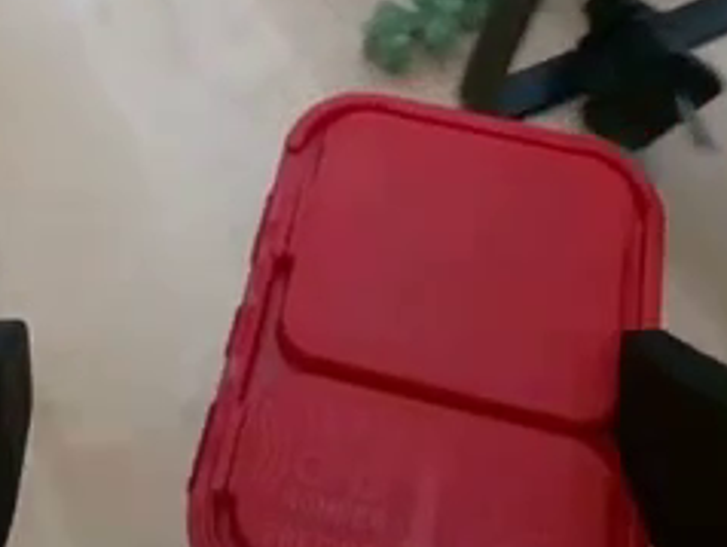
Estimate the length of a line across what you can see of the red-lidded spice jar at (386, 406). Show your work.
Physical size: about 4.2 cm
Edge pixels: (216, 398), (615, 417)
Size in the image = sqrt((615 - 216)^2 + (417 - 398)^2) = 399 px
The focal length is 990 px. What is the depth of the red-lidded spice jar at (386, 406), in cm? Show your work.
Distance from the camera = focal length * physical size / size in the image = 990 * 4.2 / 399 = 10.4 cm
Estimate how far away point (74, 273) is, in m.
0.199
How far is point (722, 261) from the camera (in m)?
0.203
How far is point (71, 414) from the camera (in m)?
0.185
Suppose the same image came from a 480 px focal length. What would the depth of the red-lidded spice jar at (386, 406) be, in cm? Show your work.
Distance from the camera = focal length * physical size / size in the image = 480 * 4.2 / 399 = 5.1 cm
